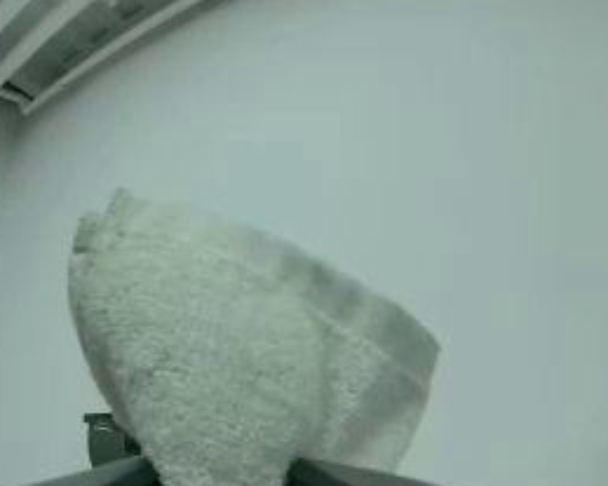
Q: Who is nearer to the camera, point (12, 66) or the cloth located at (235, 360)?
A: The cloth located at (235, 360), it seems.
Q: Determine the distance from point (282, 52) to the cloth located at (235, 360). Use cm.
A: I get 111.7cm.
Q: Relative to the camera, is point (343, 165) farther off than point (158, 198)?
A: No.
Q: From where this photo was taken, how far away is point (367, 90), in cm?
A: The depth is 87.8cm.
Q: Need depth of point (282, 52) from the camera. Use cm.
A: Around 103.1cm.
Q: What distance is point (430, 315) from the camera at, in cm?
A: Somewhere near 65.4cm.
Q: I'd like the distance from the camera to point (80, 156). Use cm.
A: Close to 124.4cm.
